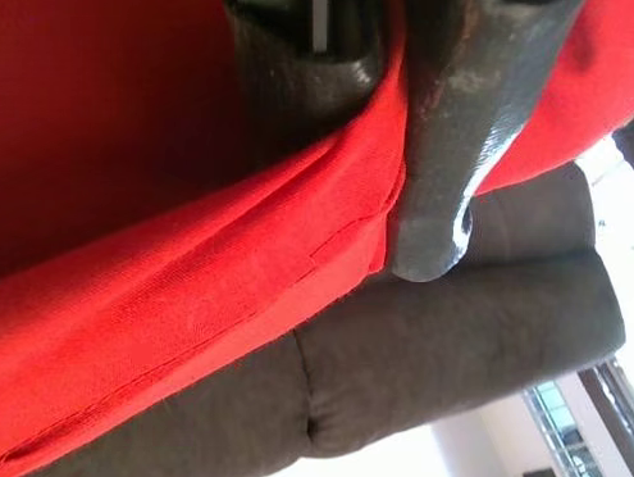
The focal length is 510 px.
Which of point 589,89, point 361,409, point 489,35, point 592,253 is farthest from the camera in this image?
point 592,253

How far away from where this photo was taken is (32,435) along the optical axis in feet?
0.20

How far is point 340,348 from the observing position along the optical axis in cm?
73.6

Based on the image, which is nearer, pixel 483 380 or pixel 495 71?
pixel 495 71

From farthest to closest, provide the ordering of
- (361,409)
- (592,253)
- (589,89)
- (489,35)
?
(592,253)
(361,409)
(589,89)
(489,35)

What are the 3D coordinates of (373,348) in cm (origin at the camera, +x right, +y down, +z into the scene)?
(8.4, 16.5, 75.0)

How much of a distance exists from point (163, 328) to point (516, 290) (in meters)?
0.90

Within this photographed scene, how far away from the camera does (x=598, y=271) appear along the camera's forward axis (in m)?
0.97

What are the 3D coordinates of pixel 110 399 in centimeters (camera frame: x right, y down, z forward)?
(-2.6, 2.0, 6.2)

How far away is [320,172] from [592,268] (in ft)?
3.46

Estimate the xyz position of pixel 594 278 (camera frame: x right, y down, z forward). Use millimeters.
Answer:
(532, 78, 957)

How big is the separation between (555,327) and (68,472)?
0.79 m

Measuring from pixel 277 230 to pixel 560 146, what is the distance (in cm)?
6.6

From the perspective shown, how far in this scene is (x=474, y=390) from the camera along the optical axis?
0.83 meters

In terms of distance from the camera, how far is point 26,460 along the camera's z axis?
0.06m

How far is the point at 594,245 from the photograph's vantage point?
1.05 m

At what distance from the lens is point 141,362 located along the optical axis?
61 millimetres

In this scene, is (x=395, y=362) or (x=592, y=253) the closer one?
(x=395, y=362)

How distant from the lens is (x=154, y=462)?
1.914ft

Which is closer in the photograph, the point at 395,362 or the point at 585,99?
the point at 585,99

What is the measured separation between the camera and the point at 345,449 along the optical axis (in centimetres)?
75.3

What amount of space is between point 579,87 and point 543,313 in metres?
0.88

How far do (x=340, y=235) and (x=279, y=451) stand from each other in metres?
0.69
